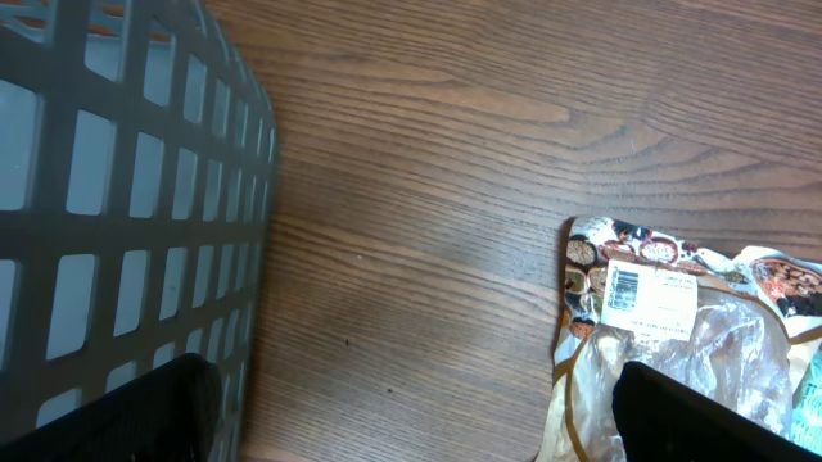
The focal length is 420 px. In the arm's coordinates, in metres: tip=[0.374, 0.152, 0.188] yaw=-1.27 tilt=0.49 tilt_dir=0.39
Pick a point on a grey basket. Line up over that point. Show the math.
Grey basket: at (138, 139)
Going straight down, the gripper lands at: (425, 291)
Offset right in the picture ≈ -0.084 m
Offset up in the picture ≈ 0.063 m
Picture right, in the arm's axes = (cos(yaw), sin(yaw)) = (cos(-1.27), sin(-1.27)) = (0.296, -0.955)
Picture up, in the arm's axes = (-sin(yaw), cos(yaw)) = (0.955, 0.296)
Move = offset right × picture right + offset up × picture up = -0.084 × (0.296, -0.955) + 0.063 × (0.955, 0.296) = (0.035, 0.099) m
Goal = tip + move = (0.374, 0.152) + (0.035, 0.099) = (0.409, 0.251) m
Length of the move = √(0.035² + 0.099²) = 0.105 m
Lined up to begin with (within 0.02 m)? 0.105 ≥ 0.02, so no
